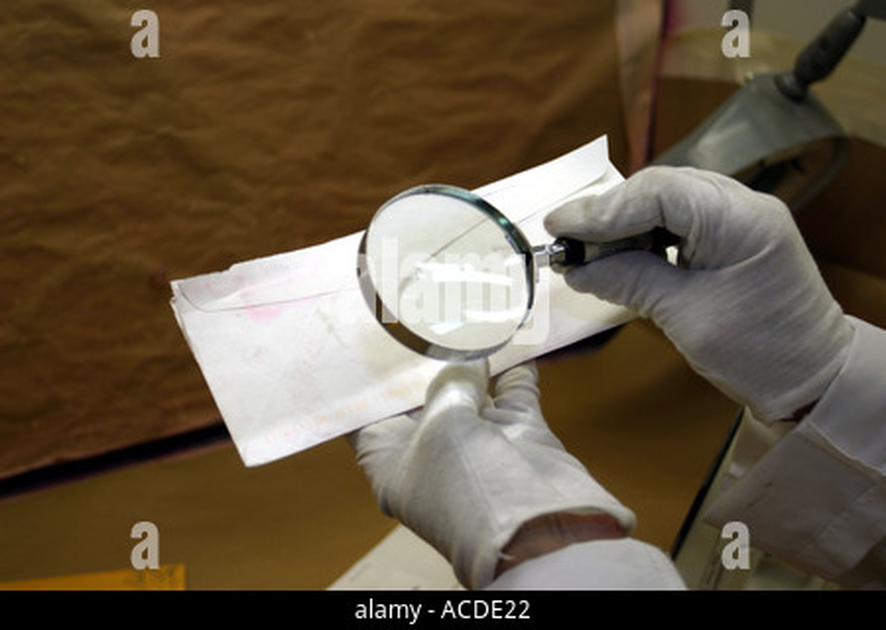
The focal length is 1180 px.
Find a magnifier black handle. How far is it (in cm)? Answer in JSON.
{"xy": [613, 247], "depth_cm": 59.3}
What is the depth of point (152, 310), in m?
0.751
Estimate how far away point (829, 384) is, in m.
0.600
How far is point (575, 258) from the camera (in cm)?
59.4
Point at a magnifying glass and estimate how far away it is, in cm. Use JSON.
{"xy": [461, 268], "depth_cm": 58.1}
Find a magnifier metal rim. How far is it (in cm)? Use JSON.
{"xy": [402, 327], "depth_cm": 55.9}
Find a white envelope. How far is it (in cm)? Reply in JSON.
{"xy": [333, 339], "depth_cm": 61.6}
